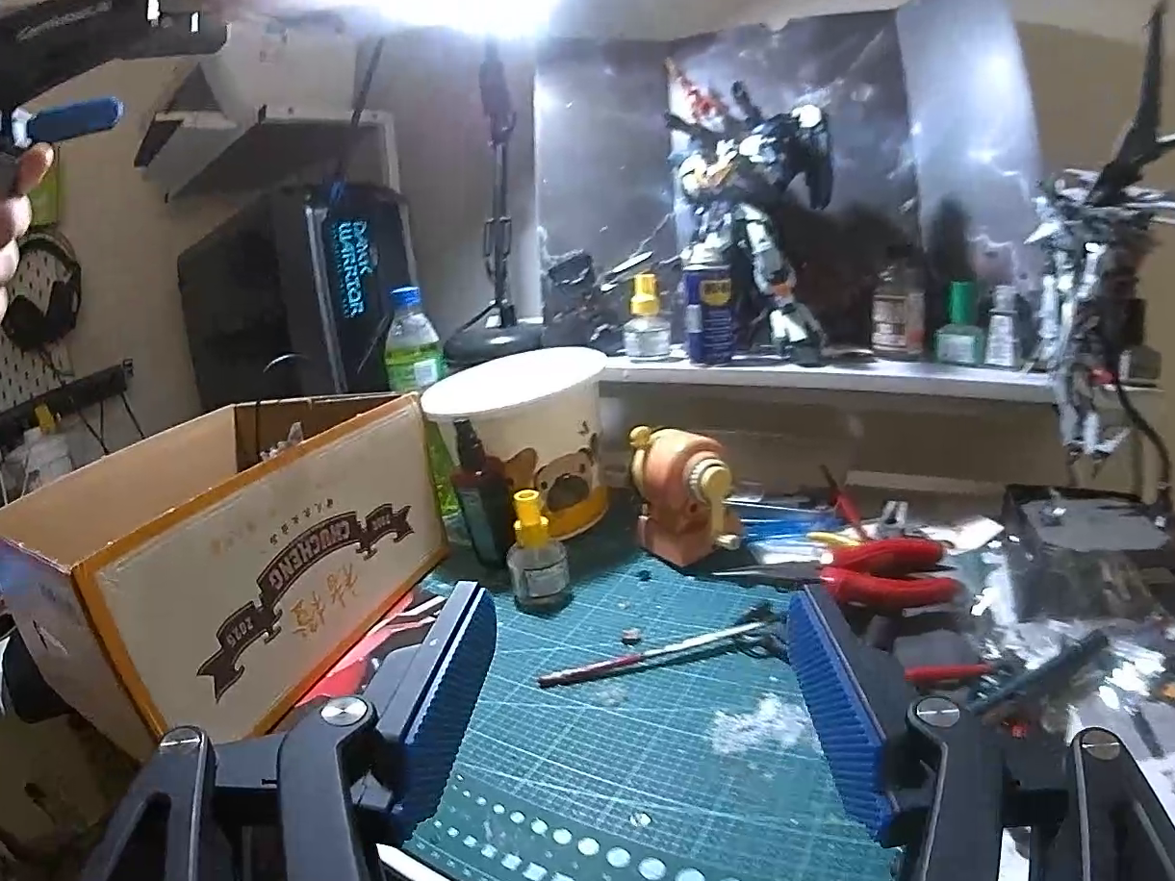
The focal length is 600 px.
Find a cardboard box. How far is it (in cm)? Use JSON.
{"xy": [259, 547], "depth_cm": 30.9}
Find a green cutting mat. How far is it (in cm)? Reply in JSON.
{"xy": [644, 788], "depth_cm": 26.7}
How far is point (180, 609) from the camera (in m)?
0.246
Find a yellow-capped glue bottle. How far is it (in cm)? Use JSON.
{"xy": [538, 557], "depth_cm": 43.9}
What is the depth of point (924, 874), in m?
0.046
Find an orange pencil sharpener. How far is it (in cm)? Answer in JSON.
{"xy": [687, 499], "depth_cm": 46.5}
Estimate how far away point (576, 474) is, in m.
0.525
